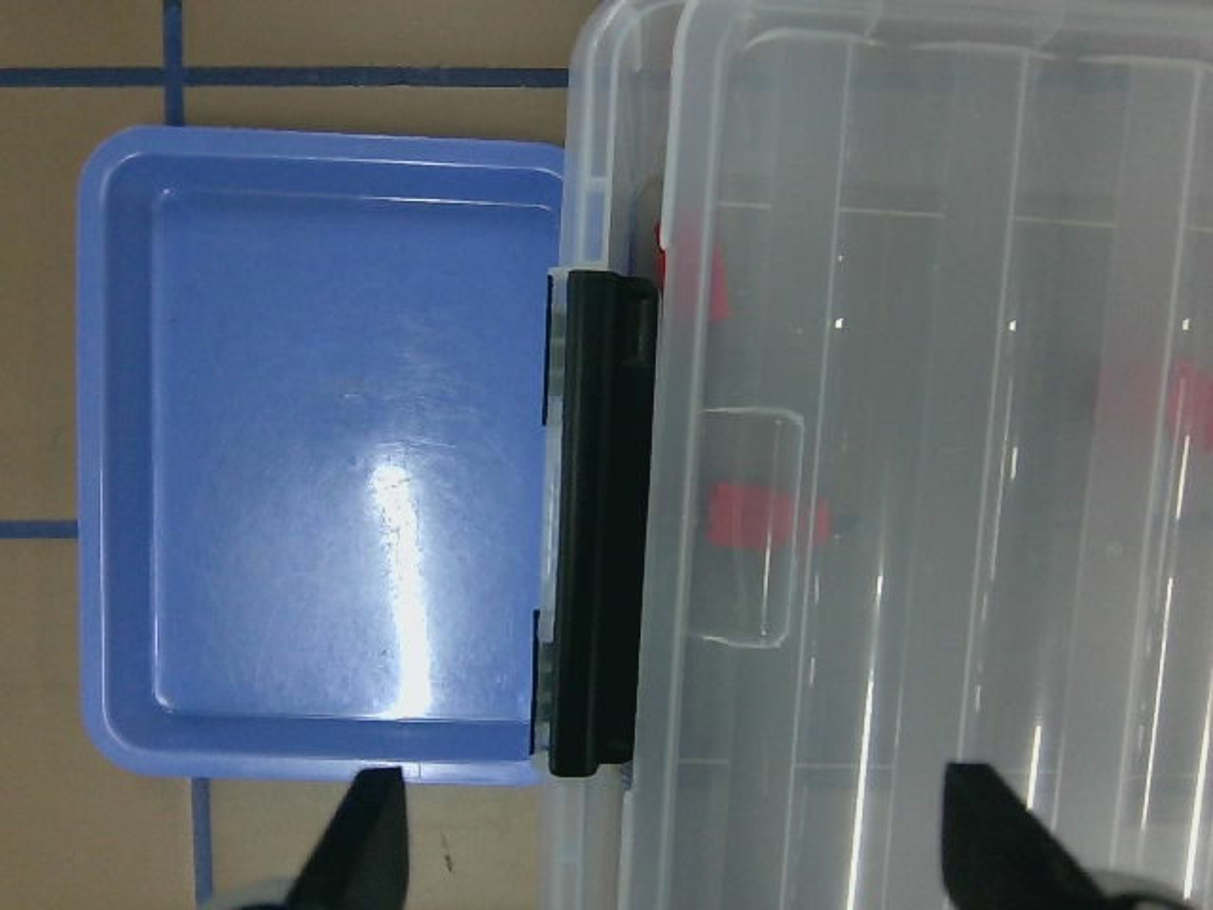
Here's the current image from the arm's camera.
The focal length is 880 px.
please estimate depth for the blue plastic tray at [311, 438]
18.7 inches
